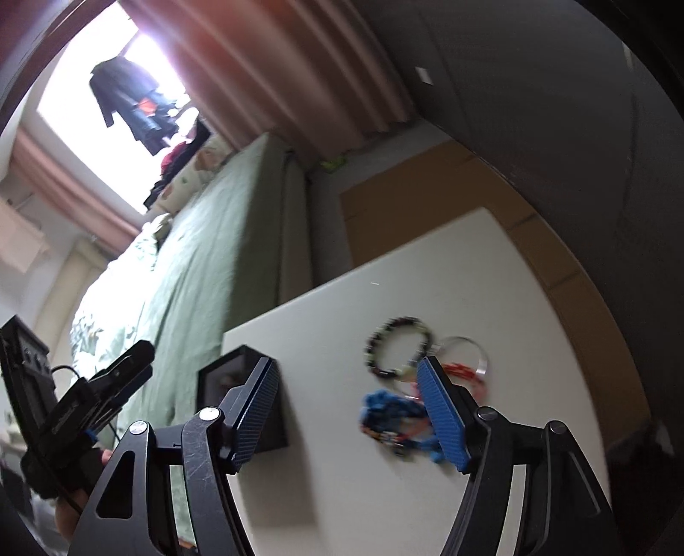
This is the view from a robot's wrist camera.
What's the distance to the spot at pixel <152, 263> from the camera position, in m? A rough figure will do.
1.20
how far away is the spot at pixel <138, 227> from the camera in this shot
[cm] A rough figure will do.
159
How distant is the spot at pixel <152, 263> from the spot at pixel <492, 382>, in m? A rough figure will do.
1.61
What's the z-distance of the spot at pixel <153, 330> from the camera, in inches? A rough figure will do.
26
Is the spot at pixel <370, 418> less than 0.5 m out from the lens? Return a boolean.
true
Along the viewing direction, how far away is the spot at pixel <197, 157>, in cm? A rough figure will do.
134
